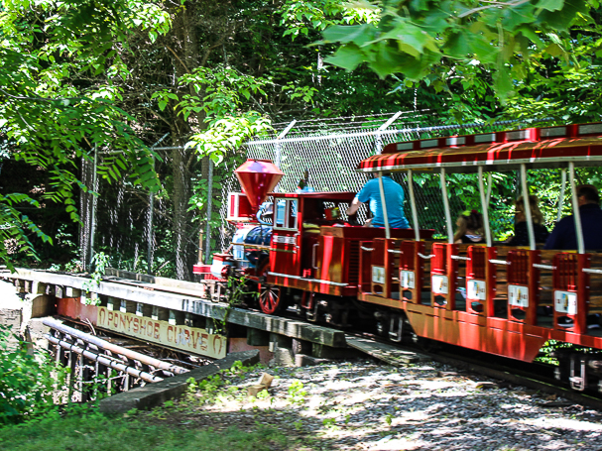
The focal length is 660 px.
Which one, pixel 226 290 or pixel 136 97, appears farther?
pixel 136 97

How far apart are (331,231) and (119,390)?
213 inches

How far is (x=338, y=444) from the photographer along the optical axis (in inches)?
208

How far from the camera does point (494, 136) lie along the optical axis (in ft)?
24.9

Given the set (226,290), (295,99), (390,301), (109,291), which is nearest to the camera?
(390,301)

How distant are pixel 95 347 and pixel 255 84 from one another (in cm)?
694

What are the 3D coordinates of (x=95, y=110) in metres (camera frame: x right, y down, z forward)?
(-1.89, -1.06, 6.02)

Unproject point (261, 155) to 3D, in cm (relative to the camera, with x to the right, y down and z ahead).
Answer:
(-85, -151, 1411)

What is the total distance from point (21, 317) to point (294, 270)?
10407 mm

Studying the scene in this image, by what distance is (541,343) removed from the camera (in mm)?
6654

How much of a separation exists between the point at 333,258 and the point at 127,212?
38.2ft

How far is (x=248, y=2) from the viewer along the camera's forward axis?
1799 centimetres

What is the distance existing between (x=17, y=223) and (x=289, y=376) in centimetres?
341

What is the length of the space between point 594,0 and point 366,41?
418cm

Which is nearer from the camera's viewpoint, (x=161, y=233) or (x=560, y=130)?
(x=560, y=130)

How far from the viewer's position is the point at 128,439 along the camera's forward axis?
5.36 m

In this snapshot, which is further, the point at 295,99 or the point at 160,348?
the point at 295,99

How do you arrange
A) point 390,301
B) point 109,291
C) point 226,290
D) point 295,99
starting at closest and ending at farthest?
point 390,301
point 226,290
point 109,291
point 295,99

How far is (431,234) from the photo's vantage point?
9518 millimetres

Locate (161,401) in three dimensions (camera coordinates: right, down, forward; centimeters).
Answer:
(-143, 181, 673)

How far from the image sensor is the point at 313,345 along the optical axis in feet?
29.3

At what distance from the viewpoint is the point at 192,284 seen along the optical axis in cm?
1499

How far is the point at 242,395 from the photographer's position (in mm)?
6802
